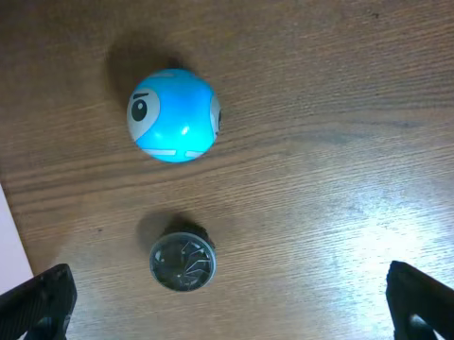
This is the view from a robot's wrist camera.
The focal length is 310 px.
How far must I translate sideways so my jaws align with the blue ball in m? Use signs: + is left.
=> 0.029
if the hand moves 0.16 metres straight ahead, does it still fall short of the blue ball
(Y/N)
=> N
